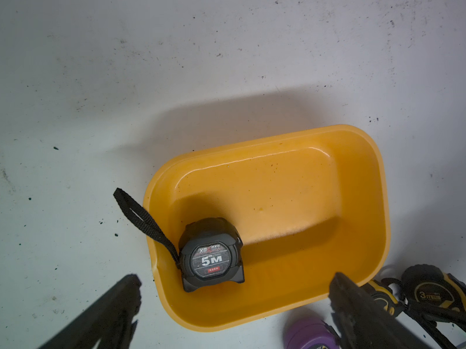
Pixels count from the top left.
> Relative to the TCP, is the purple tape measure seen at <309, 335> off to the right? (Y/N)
Y
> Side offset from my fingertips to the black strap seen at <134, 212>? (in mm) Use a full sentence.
The sideways correction needed to align the end effector with the black strap seen at <134, 212> is 87 mm to the left.
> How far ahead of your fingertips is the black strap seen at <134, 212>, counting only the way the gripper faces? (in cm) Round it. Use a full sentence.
The gripper's remaining advance to be level with the black strap seen at <134, 212> is 7 cm.
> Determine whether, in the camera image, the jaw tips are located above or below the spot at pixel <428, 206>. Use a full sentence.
In the camera image, the jaw tips are below the spot at pixel <428, 206>.
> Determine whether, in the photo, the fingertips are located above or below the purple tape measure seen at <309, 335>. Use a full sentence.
In the photo, the fingertips are above the purple tape measure seen at <309, 335>.
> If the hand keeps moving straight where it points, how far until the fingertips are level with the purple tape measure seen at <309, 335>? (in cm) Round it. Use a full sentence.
Along where the gripper points, the separation between its tips and the purple tape measure seen at <309, 335> is 8 cm.
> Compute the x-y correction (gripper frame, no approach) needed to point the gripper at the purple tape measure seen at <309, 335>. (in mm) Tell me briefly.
You'd move 99 mm to the right and 212 mm down.
